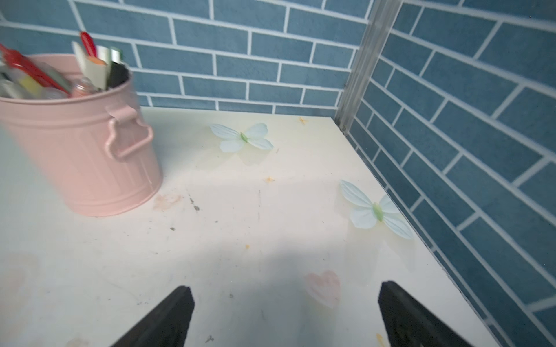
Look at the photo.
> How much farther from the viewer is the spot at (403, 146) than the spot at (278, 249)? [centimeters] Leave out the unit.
13.6
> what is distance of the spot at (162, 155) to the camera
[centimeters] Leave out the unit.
28.0
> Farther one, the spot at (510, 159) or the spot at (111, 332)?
spot at (510, 159)
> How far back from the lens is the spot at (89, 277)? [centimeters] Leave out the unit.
16.7
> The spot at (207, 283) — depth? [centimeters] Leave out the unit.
18.0
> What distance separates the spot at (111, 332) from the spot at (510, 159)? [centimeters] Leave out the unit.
41.4
